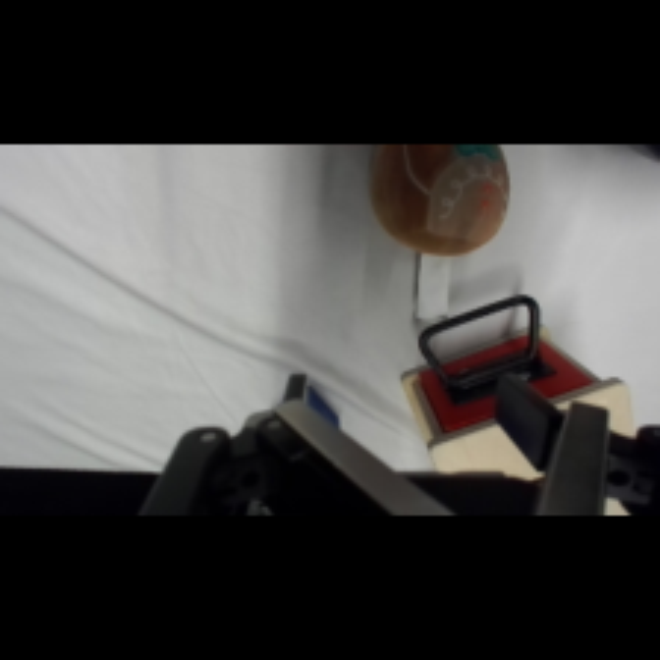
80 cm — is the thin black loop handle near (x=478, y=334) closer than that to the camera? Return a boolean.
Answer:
true
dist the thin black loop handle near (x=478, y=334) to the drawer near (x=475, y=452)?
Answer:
12.7 cm
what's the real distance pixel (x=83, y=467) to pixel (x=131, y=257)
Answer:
27.2 cm
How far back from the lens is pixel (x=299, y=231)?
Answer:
31.5 cm
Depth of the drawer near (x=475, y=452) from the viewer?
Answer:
28.5 cm
